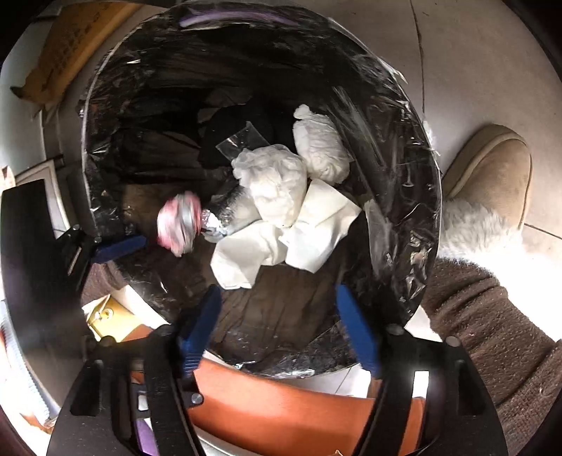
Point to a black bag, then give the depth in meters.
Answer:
(146, 105), 0.116 meters

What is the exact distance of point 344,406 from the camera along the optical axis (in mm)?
205

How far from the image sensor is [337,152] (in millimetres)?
157

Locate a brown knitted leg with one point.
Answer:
(491, 333)

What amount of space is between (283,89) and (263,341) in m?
0.200

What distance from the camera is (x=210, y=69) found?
10.3 cm

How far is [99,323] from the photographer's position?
2.510 feet

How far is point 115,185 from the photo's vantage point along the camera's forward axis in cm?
14.3

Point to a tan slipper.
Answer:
(491, 175)

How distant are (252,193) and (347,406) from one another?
283mm

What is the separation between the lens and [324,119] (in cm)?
15.4

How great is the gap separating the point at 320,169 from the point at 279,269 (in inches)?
3.99

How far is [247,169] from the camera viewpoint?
0.176m

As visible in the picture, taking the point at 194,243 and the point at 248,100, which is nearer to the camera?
the point at 248,100

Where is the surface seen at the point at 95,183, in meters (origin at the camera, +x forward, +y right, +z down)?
(0.125, -0.144, -0.041)

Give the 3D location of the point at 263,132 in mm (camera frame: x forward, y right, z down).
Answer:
(174, -11, -89)

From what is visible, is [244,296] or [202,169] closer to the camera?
[244,296]

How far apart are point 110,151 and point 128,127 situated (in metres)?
0.023

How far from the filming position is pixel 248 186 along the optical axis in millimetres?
177

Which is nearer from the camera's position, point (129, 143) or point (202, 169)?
point (129, 143)
